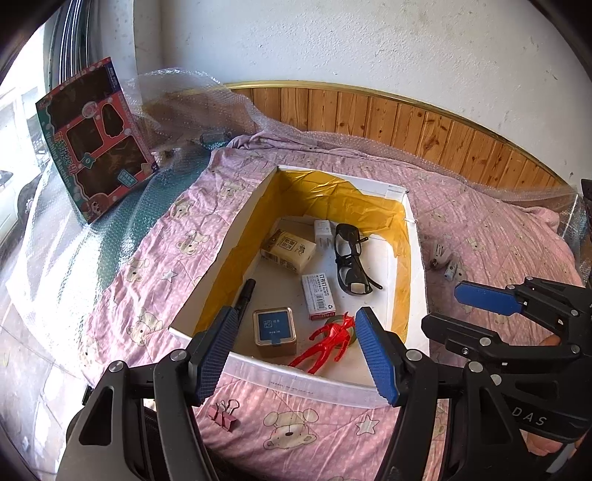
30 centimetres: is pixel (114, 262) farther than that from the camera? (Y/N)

Y.

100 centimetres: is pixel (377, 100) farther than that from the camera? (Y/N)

N.

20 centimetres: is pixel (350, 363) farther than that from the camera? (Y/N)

Y.

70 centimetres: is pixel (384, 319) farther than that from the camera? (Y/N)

N.

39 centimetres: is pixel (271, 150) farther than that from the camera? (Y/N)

Y.

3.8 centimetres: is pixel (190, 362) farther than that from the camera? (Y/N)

Y.

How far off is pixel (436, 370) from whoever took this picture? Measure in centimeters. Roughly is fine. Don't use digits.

Six centimetres.

